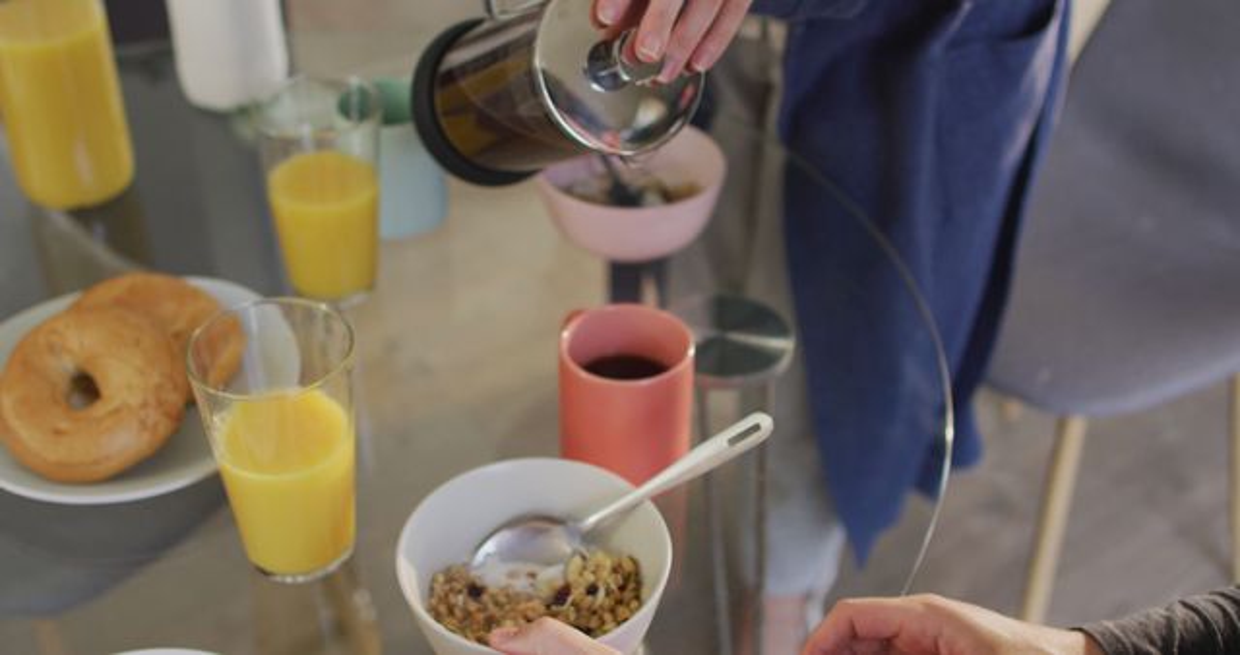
Is the pink bowl at [640, 221] nearer to the camera than the metal spoon at [568, 531], or the other way round?
the metal spoon
The glass of orange juice at [281, 429] — real length?
about 14.9 cm
width of the coral pink mug at [626, 388]?
about 7.3 cm
Going by actual dimensions, which is the bigger object here, the granola cereal at [564, 599] or the metal spoon at [568, 531]?
the metal spoon
I'd like to know the width of the glass of orange juice at [281, 429].
about 7.5 cm
Next: overall length of the pink bowl at [640, 221].
about 11.1 cm
